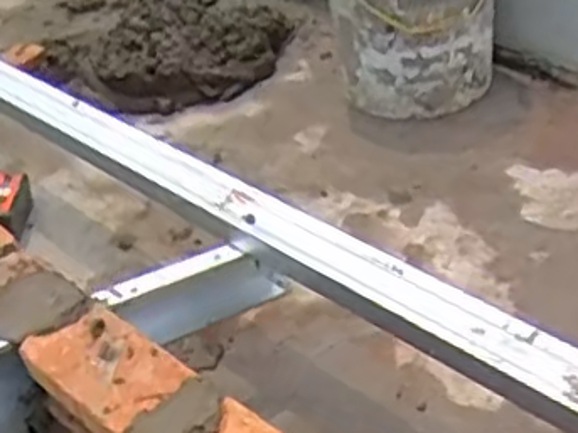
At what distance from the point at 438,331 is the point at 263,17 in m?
1.103

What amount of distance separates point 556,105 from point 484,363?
0.837 metres

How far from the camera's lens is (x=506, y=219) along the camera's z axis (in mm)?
1387

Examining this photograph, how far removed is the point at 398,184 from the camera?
151.7cm

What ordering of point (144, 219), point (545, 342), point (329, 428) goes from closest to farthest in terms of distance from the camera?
point (545, 342) → point (329, 428) → point (144, 219)

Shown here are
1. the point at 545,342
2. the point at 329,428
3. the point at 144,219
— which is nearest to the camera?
the point at 545,342

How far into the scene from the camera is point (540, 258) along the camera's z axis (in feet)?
4.320

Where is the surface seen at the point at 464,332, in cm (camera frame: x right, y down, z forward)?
(16.1, 10.7, 88.9)

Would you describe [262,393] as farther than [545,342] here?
Yes

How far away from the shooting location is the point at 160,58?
1.794 metres

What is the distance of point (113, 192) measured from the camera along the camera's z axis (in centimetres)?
160.6

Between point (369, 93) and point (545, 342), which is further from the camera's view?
point (369, 93)

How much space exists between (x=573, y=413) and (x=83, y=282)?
2.649 ft

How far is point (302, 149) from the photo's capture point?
1608 mm

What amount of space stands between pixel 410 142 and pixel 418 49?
14.7cm

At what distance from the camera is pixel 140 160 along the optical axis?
4.065 feet

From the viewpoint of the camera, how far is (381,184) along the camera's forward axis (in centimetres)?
151.4

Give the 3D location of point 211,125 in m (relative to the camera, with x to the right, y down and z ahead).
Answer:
(-0.132, -0.154, 1.697)

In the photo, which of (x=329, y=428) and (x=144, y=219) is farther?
(x=144, y=219)

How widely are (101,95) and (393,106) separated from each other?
55.0 centimetres

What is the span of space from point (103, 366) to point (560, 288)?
0.697 metres

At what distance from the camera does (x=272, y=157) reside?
1591 millimetres

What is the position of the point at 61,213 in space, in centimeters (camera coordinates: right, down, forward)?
(-34.9, -0.4, 151.9)
